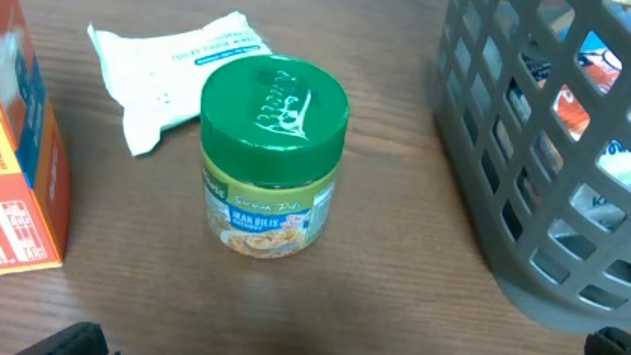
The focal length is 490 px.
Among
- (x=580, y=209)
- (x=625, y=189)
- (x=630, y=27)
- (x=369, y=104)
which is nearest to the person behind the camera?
(x=630, y=27)

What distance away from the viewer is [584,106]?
166 mm

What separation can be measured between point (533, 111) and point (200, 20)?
11.51 inches

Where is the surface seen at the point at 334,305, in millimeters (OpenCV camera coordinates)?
(10, 64, 244)

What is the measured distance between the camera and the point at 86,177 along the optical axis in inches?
11.07

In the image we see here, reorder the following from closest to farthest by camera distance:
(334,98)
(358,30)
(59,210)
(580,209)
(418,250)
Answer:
(580,209) → (334,98) → (59,210) → (418,250) → (358,30)

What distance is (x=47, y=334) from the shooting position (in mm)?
220

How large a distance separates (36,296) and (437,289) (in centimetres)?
19.4

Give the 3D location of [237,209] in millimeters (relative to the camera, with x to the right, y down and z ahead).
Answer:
(-36, 15, 230)

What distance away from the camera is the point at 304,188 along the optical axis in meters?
0.218

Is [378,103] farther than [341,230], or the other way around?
[378,103]

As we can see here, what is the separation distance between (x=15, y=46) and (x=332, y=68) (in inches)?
8.97

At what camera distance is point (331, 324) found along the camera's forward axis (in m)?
0.238

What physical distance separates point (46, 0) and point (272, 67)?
26.5cm

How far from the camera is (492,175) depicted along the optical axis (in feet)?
0.860

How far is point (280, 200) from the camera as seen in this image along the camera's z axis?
0.221 m

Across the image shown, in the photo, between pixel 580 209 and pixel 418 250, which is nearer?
pixel 580 209

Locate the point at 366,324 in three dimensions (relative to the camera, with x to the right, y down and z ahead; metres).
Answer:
(0.025, 0.072, 0.240)

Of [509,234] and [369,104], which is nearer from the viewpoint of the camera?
[509,234]

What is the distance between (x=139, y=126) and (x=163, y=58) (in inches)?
1.80

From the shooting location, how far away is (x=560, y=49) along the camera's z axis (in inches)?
6.93

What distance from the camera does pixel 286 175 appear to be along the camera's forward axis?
209 millimetres

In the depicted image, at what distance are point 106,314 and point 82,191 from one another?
0.078m
